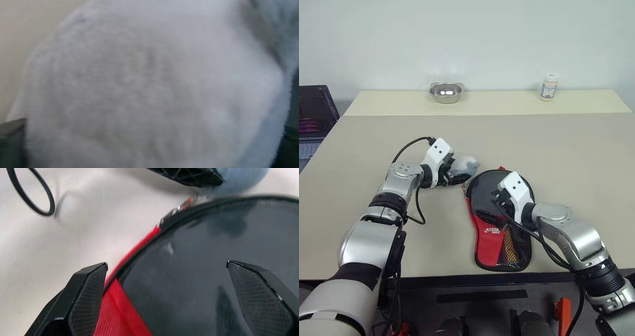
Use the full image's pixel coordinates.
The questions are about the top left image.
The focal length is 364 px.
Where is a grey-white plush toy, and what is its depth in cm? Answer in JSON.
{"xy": [147, 117], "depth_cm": 7.1}
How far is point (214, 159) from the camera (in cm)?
6.7
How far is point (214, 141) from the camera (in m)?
0.067
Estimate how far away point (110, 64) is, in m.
0.078
